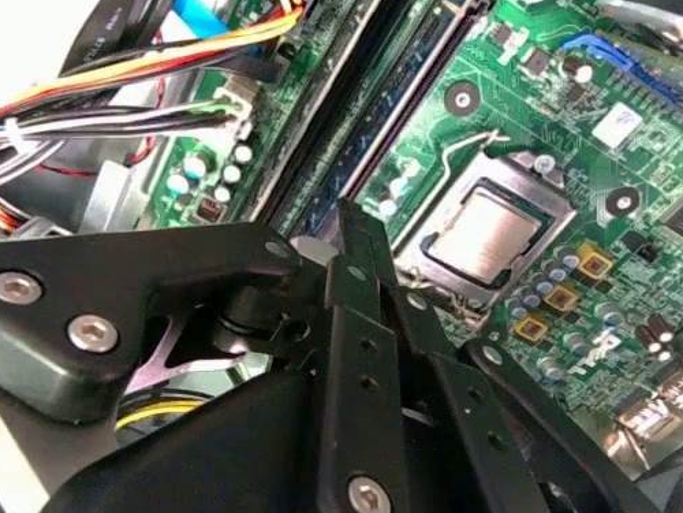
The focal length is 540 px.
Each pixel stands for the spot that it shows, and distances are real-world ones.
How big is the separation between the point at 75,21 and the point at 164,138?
0.050 m

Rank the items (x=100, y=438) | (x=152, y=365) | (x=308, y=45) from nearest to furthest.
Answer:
1. (x=100, y=438)
2. (x=152, y=365)
3. (x=308, y=45)

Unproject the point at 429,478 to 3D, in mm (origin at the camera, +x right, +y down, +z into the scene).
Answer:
(13, 34, 83)

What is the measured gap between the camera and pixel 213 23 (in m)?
0.140

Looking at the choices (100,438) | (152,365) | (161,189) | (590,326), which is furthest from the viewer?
(590,326)

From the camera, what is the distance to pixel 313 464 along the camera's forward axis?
0.068m

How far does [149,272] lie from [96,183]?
0.453 feet

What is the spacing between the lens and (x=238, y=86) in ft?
0.551

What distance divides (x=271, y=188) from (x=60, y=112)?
0.069 metres

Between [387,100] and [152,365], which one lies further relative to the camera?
[387,100]

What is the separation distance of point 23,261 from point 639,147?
197mm

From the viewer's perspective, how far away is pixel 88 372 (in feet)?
0.221

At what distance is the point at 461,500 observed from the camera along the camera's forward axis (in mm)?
79

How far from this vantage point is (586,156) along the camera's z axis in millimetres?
199

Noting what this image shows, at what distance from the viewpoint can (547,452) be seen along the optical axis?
10.6cm

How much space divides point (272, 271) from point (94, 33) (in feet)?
0.240

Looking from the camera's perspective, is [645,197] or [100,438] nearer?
[100,438]

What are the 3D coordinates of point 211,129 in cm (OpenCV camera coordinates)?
(-3.9, -3.8, 16.0)

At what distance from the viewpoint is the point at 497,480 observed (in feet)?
0.256

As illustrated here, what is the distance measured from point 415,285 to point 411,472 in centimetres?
14.4

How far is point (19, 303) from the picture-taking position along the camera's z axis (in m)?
0.071

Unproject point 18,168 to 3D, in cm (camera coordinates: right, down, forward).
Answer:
(-9.2, -2.5, 14.8)

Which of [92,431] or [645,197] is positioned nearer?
[92,431]
